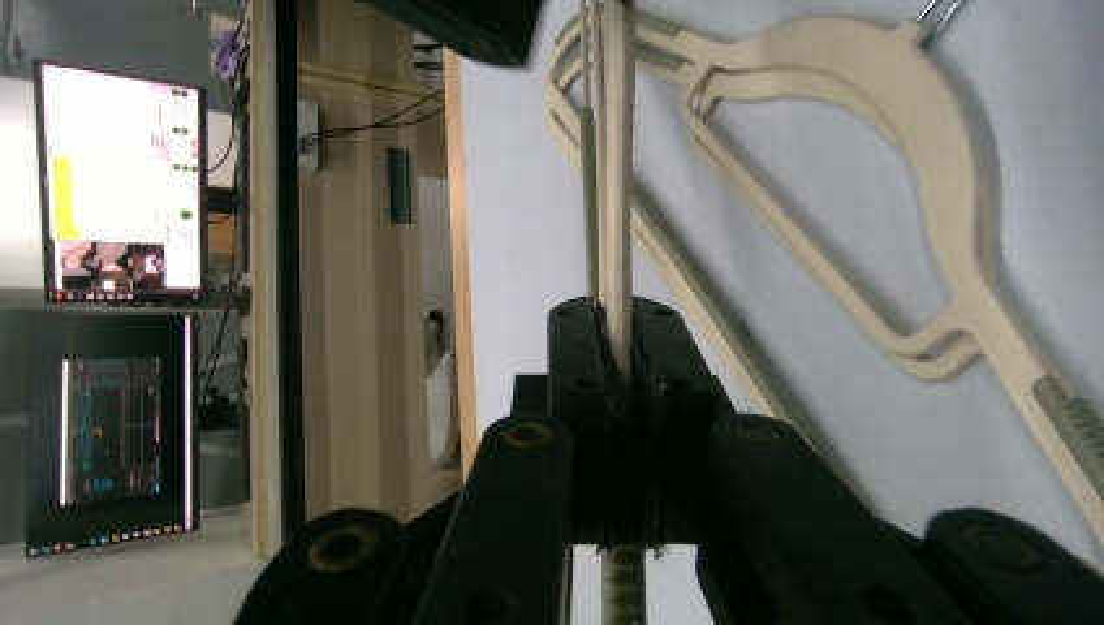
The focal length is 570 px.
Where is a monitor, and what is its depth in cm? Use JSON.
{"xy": [121, 123], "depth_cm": 150.8}
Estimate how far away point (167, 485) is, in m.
1.530
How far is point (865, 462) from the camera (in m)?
0.197
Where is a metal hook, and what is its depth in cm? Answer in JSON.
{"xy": [925, 45], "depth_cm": 17.7}
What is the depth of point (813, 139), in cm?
21.1
